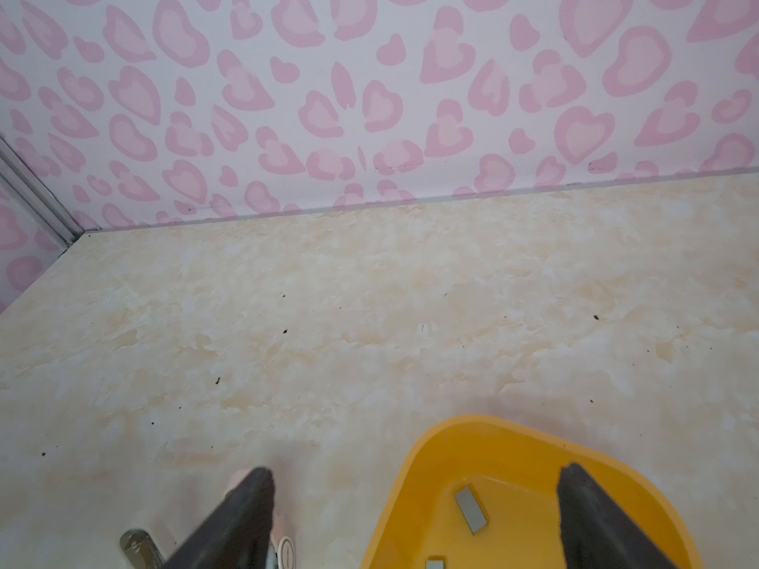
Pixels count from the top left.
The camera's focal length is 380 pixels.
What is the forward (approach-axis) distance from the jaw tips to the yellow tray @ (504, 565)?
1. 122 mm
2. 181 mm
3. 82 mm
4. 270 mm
3
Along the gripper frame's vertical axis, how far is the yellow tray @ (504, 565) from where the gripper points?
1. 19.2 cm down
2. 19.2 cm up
1
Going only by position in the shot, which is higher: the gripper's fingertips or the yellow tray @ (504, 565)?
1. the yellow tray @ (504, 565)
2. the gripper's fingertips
2
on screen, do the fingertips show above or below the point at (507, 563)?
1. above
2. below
1
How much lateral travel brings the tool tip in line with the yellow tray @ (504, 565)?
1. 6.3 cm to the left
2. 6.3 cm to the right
2
